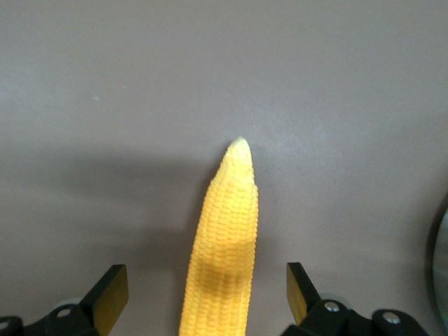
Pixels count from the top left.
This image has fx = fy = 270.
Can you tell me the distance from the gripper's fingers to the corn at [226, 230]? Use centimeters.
around 2.6 centimeters
